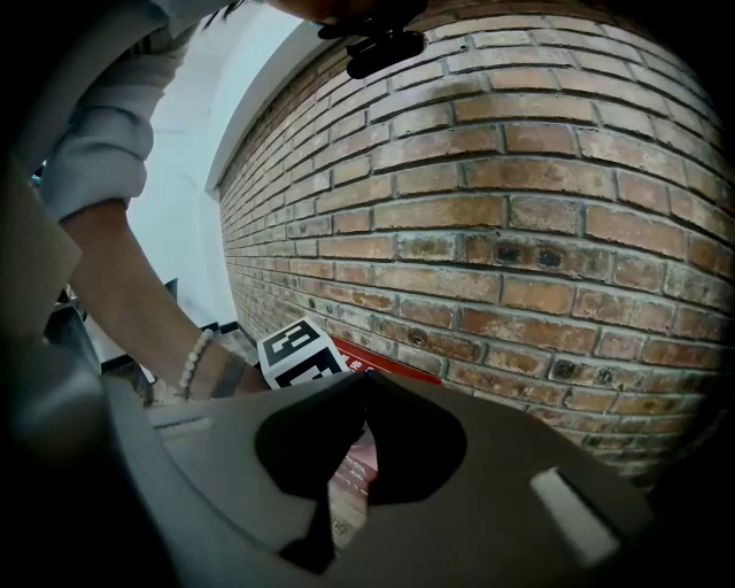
- In this picture, how far from the camera is pixel 383,346? Tell me briefly.
- Maybe 0.416 m.
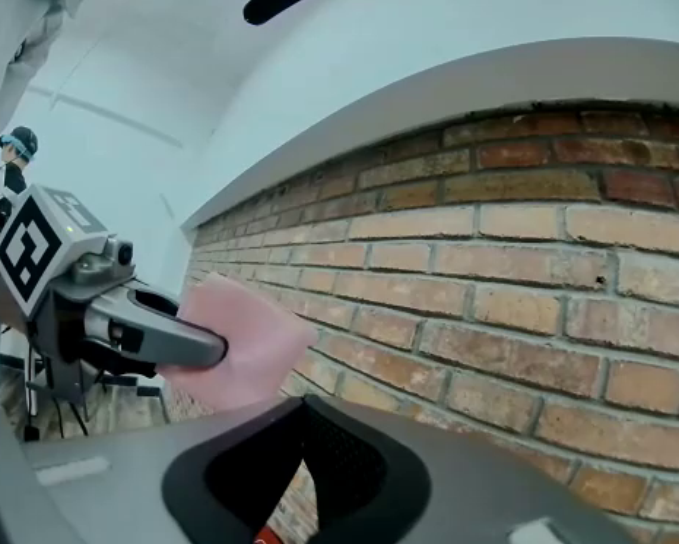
- In this picture, how far from the camera is pixel 152,395? Tell me briefly.
- Maybe 1.241 m.
